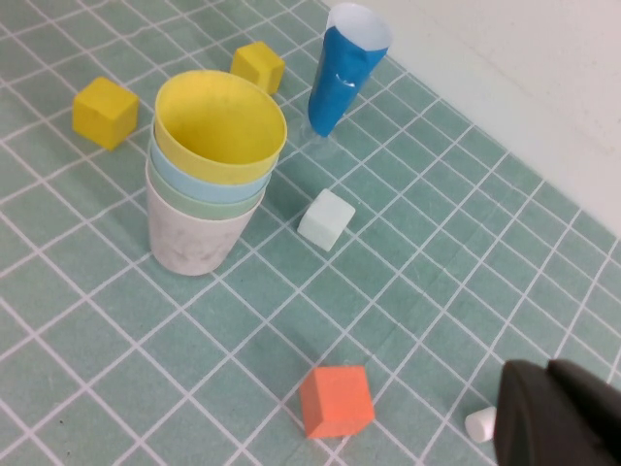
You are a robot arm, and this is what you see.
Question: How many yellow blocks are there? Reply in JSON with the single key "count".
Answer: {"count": 2}

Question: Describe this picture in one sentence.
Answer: Colourful cups, some of them stacked together, and small blocks sit on a grey-green tiled surface, with part of a dark gripper at the lower right.

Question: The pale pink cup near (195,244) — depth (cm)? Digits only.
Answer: 40.7

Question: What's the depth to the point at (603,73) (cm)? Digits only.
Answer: 58.1

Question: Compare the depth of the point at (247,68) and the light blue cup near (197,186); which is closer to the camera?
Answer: light blue cup near (197,186)

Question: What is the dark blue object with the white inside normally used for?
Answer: It is normally used for holding drinks.

